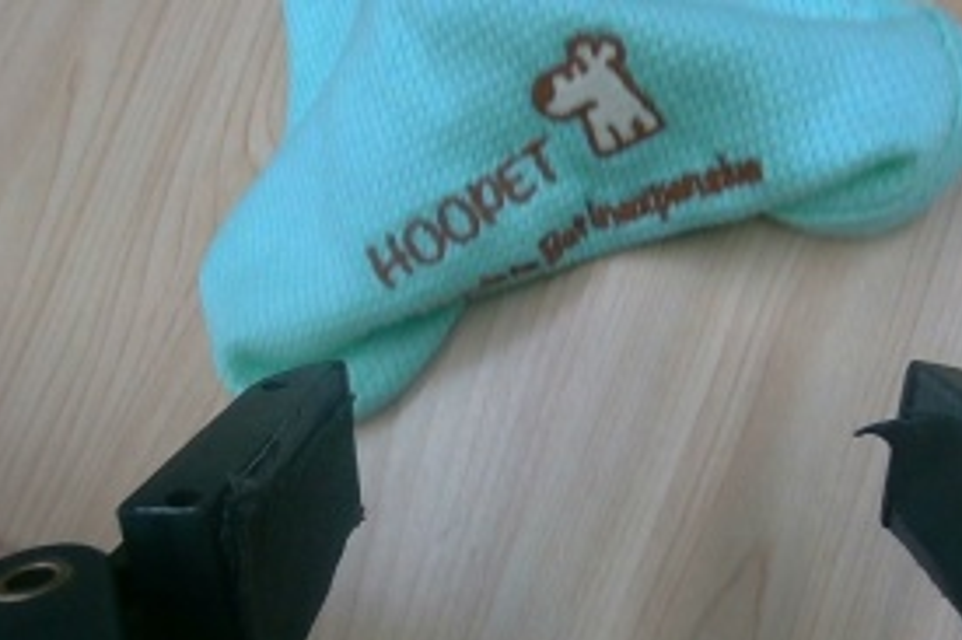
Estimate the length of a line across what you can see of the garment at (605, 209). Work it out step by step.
Real size ≈ 15.0 cm
Edges: (232, 209), (921, 209)
Size in pixels = 921 - 232 = 689 px
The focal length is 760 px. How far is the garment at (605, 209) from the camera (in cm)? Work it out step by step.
Depth = focal length · real size / size in pixels = 760 · 15.0 / 689 = 16.5 cm
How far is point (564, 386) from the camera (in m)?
0.17
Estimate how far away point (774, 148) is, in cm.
14.0
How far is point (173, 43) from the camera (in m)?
0.22
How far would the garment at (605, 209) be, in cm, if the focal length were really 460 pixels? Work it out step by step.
Depth = focal length · real size / size in pixels = 460 · 15.0 / 689 = 10.0 cm
